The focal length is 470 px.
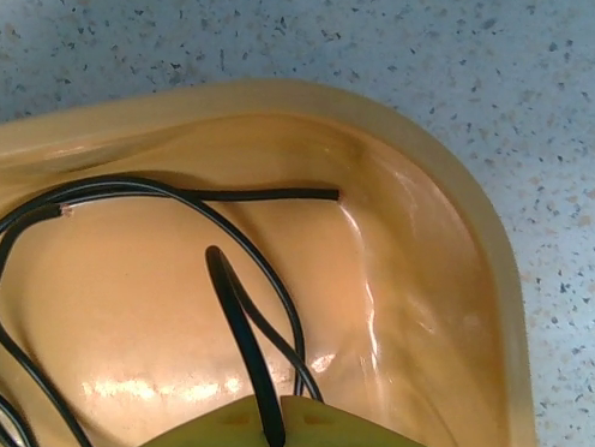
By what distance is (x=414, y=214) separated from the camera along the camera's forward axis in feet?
0.360

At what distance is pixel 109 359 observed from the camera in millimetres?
150

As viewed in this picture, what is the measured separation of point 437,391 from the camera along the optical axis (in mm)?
133

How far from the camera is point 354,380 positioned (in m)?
0.155

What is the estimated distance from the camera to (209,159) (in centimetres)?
13.3

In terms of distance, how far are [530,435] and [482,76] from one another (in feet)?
0.331

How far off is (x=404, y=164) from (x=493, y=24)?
8.3 cm

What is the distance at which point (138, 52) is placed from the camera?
0.455 ft

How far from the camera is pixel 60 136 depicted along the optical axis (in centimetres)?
7.7

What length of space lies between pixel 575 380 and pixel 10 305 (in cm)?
19.2

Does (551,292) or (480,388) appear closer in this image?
(480,388)

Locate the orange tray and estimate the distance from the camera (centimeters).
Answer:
(421, 266), 12.1 centimeters

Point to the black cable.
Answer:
(234,315)

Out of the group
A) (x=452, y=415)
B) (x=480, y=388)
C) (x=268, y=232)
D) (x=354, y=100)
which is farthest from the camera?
(x=268, y=232)

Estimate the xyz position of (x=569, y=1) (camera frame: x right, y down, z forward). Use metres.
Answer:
(0.079, -0.064, 0.143)

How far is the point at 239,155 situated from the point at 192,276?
4.2 centimetres

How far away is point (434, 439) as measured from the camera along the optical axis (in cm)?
14.3

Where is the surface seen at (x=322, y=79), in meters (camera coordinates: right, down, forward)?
(0.007, -0.043, 0.143)

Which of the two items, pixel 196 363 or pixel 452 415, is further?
pixel 196 363
